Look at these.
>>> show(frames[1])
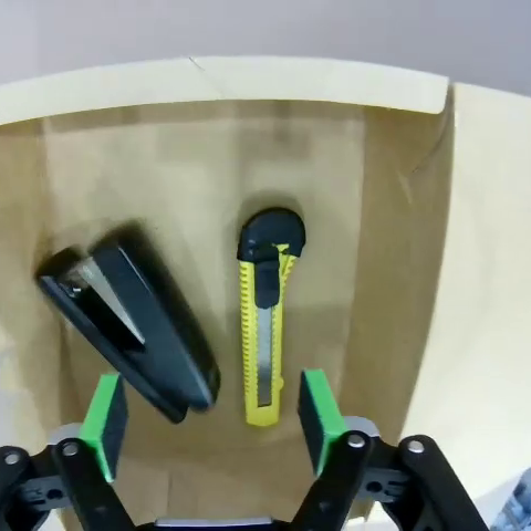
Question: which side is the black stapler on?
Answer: Left.

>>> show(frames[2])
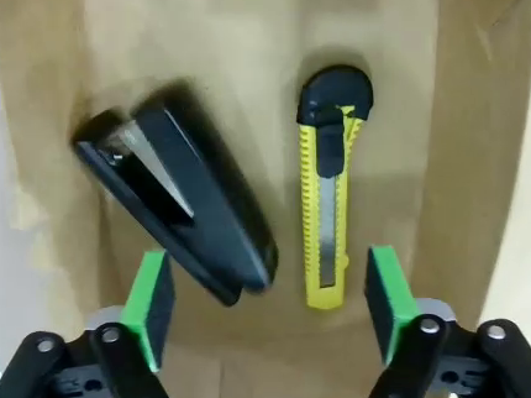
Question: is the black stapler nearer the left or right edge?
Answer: Left.

